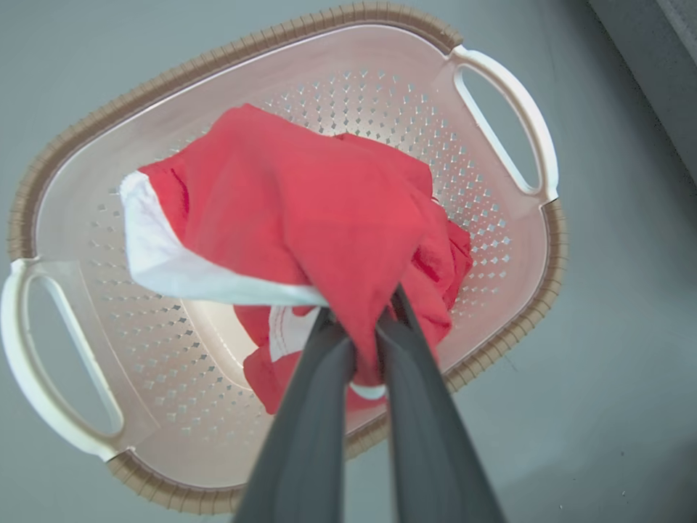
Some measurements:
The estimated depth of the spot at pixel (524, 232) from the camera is 8.7 in.
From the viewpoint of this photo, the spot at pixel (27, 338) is 7.2 in away.
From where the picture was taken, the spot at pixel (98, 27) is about 15.0 in away.
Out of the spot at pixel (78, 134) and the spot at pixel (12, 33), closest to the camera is the spot at pixel (78, 134).
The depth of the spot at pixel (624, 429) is 13.3 in.
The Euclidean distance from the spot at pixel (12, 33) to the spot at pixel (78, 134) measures 12.9 in.
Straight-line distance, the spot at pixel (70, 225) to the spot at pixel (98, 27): 11.6 in.
